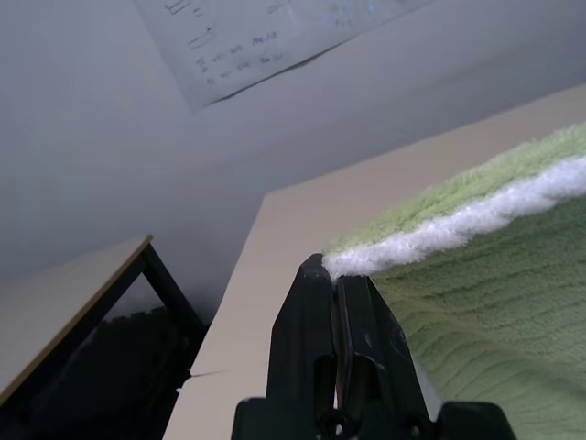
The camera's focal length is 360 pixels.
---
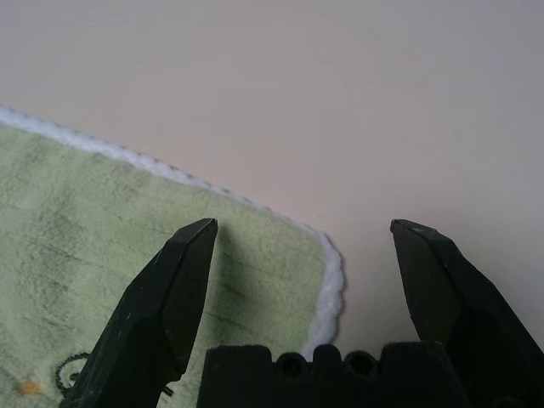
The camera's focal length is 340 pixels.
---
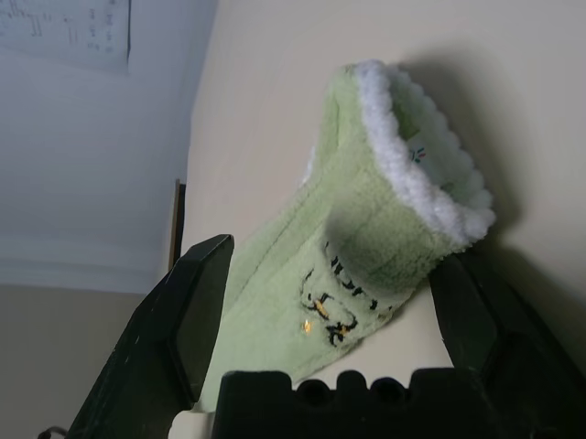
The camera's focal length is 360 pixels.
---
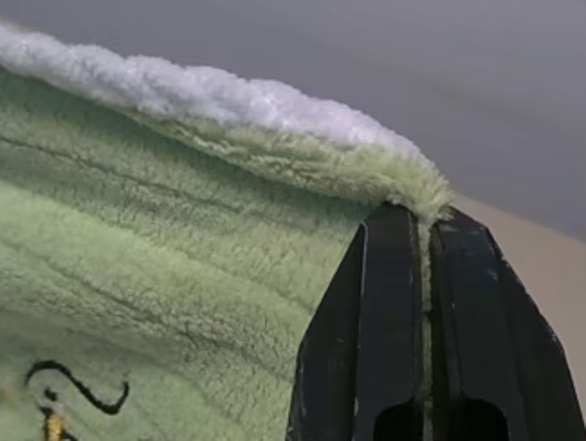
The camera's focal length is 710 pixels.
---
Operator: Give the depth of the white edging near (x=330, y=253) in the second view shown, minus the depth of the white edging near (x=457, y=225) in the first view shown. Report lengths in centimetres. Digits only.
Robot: 3.6
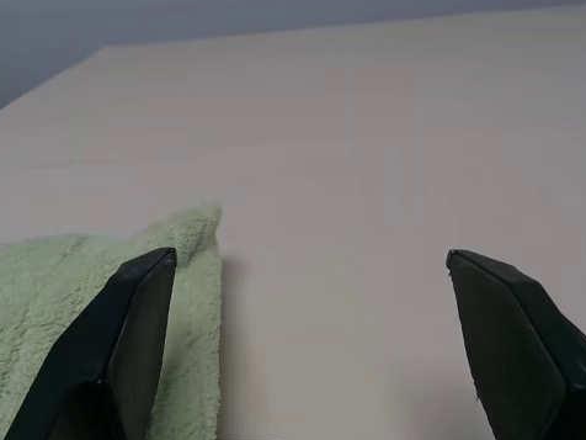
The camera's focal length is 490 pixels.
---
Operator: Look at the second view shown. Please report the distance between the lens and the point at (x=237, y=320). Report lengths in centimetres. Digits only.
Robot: 12.9
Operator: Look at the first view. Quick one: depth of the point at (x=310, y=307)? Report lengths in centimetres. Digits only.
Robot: 8.6
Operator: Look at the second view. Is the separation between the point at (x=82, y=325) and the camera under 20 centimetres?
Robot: yep
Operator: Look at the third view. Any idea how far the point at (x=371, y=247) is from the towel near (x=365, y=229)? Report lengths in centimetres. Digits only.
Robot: 0.7
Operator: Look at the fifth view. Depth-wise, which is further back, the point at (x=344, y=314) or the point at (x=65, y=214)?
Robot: point at (x=65, y=214)
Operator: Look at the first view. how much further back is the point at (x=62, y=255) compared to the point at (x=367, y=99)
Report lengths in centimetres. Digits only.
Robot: 46.7
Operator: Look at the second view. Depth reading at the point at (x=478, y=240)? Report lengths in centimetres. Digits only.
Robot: 13.1
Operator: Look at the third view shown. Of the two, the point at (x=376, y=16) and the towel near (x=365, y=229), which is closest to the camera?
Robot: towel near (x=365, y=229)
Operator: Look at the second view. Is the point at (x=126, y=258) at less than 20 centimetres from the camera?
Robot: yep
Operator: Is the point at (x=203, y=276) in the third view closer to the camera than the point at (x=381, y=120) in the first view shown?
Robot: yep
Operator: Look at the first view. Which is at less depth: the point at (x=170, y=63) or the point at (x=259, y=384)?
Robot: point at (x=259, y=384)
